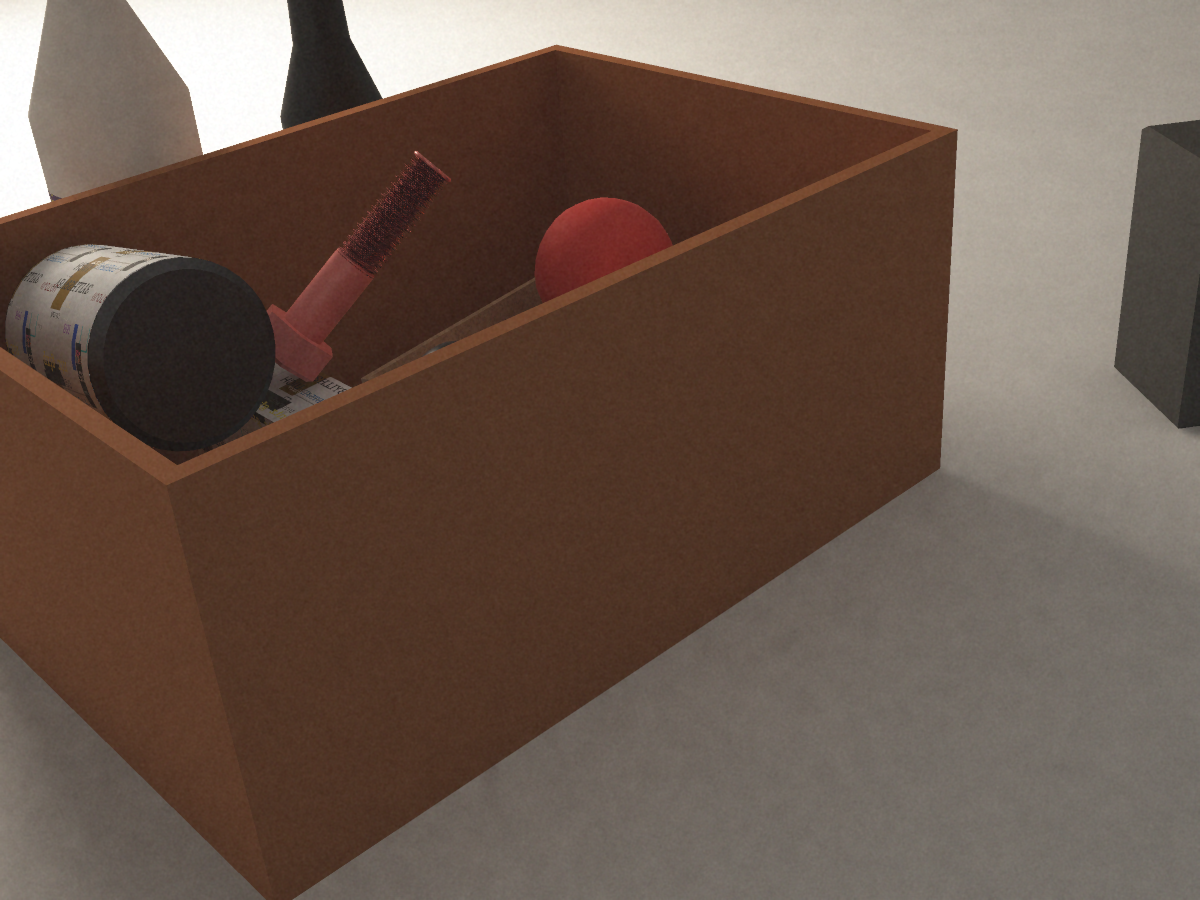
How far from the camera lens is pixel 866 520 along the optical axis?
67.6 centimetres

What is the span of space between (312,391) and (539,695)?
16.5 centimetres

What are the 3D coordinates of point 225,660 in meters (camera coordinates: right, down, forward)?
(-0.115, 0.064, 0.446)

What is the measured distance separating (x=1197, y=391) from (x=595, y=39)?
89.1 centimetres

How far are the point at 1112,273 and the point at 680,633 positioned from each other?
1.445 feet

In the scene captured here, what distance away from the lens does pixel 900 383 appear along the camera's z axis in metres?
0.66

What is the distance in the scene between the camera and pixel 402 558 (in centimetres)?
48.3

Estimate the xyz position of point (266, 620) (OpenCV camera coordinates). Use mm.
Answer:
(-103, 53, 452)

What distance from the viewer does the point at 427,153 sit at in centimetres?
75.0

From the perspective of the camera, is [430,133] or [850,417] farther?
[430,133]

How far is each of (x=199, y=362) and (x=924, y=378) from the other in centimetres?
32.5

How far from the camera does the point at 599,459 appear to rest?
535 mm

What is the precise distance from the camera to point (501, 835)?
0.52 meters

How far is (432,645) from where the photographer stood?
506 millimetres

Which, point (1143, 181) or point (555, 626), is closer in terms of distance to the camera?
point (555, 626)

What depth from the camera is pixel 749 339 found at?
1.881 ft

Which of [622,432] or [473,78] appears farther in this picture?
[473,78]

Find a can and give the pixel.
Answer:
(146, 341)
